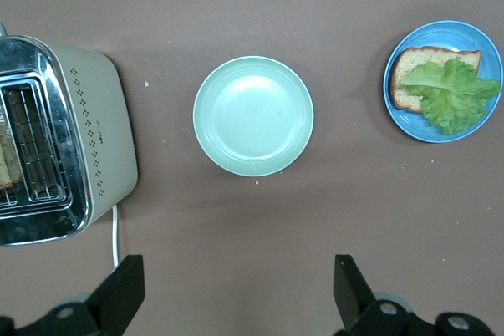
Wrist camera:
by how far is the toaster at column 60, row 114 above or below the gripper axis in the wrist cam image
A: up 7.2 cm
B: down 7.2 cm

A

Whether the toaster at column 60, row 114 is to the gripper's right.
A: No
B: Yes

A

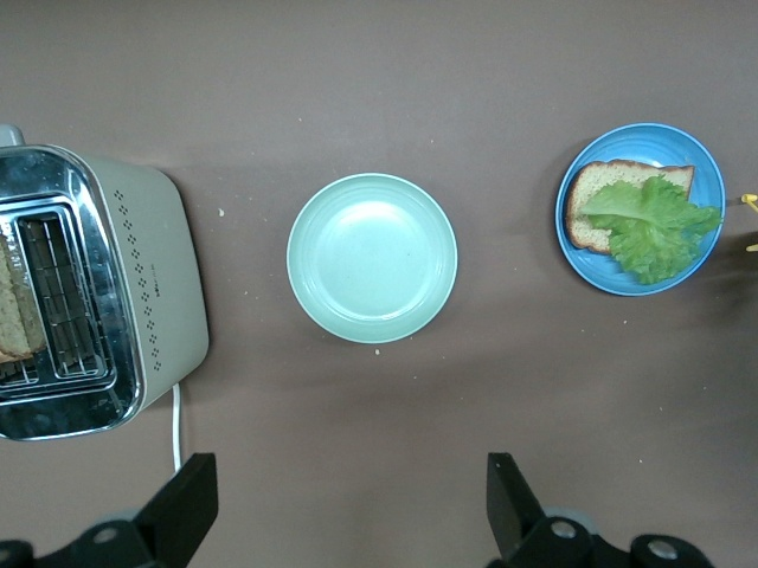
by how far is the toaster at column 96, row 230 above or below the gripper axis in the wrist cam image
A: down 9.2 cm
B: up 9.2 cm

B

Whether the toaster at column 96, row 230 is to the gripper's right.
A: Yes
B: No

B

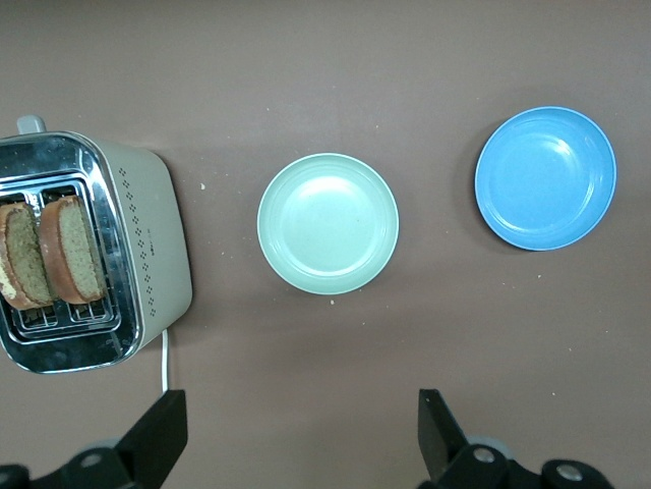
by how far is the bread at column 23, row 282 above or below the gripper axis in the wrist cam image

up 1.2 cm

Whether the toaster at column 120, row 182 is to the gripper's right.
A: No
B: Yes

A

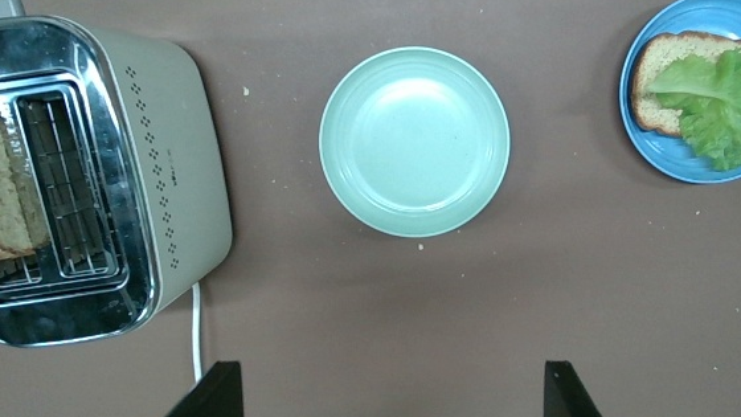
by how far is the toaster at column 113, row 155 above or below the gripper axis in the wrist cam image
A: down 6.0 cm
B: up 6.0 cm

B

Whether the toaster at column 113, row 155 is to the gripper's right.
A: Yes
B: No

B

